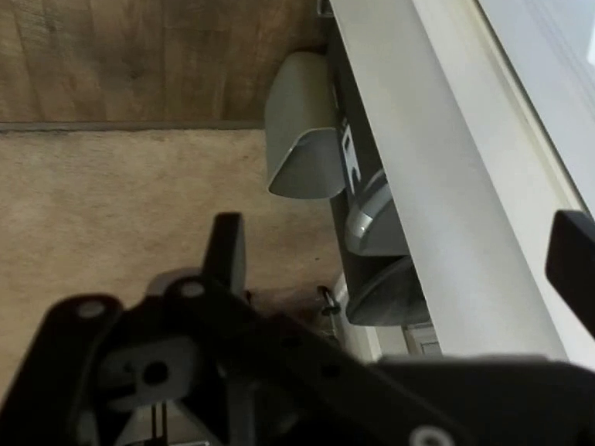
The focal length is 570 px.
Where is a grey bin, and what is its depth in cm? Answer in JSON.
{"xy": [300, 114], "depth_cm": 124.4}
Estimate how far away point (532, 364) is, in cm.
9.7
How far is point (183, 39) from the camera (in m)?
1.31
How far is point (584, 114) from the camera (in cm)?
44.1
